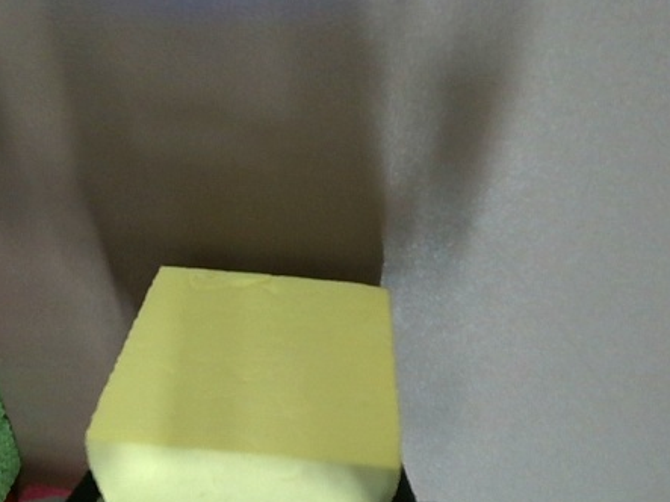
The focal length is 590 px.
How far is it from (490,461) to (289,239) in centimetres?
11.2

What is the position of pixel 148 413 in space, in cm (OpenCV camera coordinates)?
(-3.7, 3.3, 11.4)

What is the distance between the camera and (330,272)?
0.166 meters

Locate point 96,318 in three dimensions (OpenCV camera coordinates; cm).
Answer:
(-7.5, 2.1, 17.8)

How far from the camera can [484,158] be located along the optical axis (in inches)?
5.73

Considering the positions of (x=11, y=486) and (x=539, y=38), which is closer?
(x=539, y=38)

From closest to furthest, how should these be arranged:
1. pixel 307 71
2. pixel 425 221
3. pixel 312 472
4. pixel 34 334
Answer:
pixel 312 472 → pixel 307 71 → pixel 425 221 → pixel 34 334

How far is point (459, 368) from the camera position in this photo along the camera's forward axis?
18.4 centimetres

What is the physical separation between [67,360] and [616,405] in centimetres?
17.9

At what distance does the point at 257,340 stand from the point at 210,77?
6.2cm

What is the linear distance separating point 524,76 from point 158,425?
108 mm

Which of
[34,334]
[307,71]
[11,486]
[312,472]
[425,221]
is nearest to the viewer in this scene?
[312,472]

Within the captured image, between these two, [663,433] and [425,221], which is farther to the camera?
[663,433]

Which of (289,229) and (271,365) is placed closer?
(271,365)

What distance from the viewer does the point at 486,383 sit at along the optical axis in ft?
0.613

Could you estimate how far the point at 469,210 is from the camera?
0.505ft

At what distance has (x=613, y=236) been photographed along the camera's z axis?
0.156 metres

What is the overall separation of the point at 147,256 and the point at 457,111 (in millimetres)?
92

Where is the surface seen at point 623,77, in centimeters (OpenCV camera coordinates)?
(6.3, -3.8, 13.4)

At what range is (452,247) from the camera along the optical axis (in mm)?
160

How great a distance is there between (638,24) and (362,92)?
0.194 ft

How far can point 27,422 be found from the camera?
208 mm

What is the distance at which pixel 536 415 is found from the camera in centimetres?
19.4
